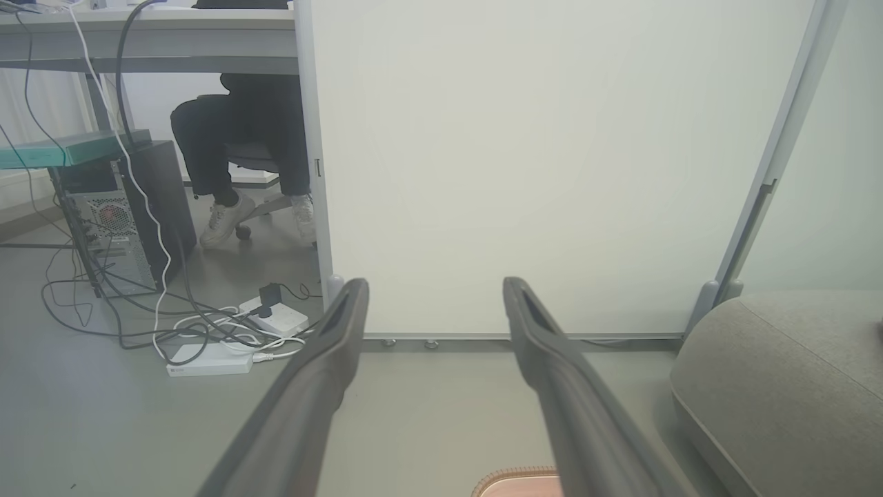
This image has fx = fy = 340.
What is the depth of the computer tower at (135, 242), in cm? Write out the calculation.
True size ≈ 45.0 cm
Opposite edges: (111, 157), (150, 292)
Size in pixels = √((150 - 111)² + (292 - 157)²) = 141 px
Depth = focal length · true size / size in pixels = 340 · 45.0 / 141 = 108.5 cm
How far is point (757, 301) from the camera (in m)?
0.561
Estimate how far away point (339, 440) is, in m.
0.673
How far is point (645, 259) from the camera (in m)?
0.822
